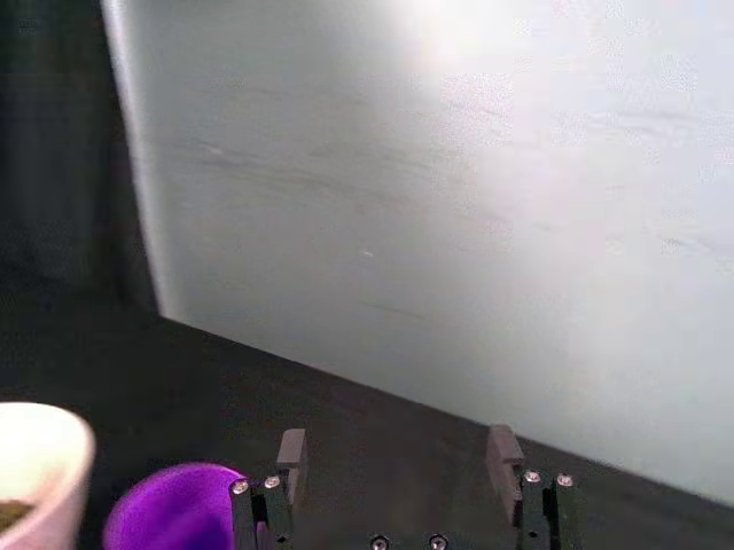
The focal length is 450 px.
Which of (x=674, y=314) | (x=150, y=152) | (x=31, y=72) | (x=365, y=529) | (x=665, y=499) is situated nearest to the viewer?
(x=365, y=529)

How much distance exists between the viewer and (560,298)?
25.45 inches

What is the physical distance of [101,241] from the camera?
2.869ft

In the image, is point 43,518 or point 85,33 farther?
point 85,33

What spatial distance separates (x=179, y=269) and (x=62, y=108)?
0.366 meters

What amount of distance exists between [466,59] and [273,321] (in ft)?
1.899

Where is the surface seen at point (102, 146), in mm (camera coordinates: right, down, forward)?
(-487, -240, 827)

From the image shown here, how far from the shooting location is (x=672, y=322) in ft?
1.943

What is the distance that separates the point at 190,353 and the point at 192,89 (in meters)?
0.559

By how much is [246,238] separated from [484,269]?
0.455 meters

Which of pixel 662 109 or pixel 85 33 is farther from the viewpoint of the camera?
pixel 85 33

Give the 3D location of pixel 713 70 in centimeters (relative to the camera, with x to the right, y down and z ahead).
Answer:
(38.8, -22.9, 50.0)

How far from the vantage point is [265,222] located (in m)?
0.838

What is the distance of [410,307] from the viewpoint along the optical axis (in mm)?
756

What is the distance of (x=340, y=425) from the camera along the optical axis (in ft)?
1.314

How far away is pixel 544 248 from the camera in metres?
0.636

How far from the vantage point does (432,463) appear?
0.365 m

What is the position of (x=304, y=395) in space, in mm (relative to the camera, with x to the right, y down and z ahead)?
(-60, 117, 437)

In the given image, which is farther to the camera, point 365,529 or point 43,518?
point 365,529

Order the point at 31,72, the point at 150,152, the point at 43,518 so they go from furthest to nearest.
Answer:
the point at 150,152 → the point at 31,72 → the point at 43,518

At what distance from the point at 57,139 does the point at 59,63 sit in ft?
0.424

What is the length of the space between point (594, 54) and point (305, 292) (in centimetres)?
57.6

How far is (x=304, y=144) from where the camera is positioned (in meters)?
0.757
